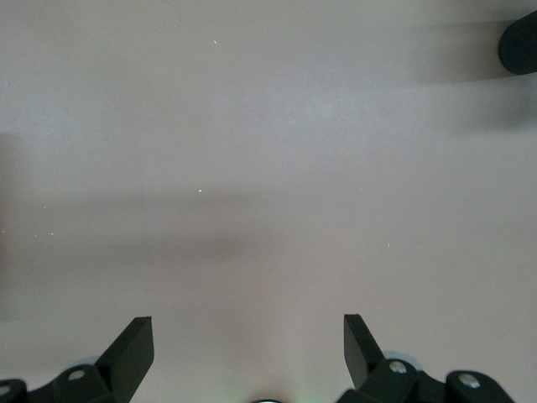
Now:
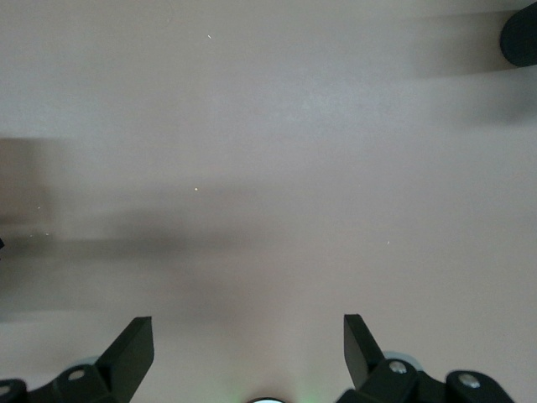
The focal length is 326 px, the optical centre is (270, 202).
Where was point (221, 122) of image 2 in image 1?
[225, 125]
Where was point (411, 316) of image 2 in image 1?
[411, 318]
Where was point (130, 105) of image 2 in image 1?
[137, 107]
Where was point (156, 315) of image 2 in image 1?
[155, 315]
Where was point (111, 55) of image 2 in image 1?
[119, 59]
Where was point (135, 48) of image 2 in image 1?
[143, 52]
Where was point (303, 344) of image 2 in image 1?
[303, 346]
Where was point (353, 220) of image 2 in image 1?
[354, 223]
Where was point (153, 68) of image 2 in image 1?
[159, 72]
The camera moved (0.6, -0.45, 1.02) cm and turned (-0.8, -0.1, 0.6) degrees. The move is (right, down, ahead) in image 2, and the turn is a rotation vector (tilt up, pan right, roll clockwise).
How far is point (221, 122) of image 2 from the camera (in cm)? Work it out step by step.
Same point in image 1: (225, 125)
Lens distortion: small
Corrected for the turn = (225, 125) rotated by (0.8, 0.1, -0.6) degrees = (225, 121)
Disparity in x = 225 - 221 = 4 px, too small to triangulate
Depth ≈ 59.4 cm
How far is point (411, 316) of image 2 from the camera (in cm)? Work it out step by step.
Same point in image 1: (411, 318)
Lens distortion: small
Corrected for the turn = (411, 318) rotated by (0.8, 0.1, -0.6) degrees = (412, 312)
Disparity in y = 312 - 316 = -4 px, too small to triangulate
Depth ≈ 66.7 cm
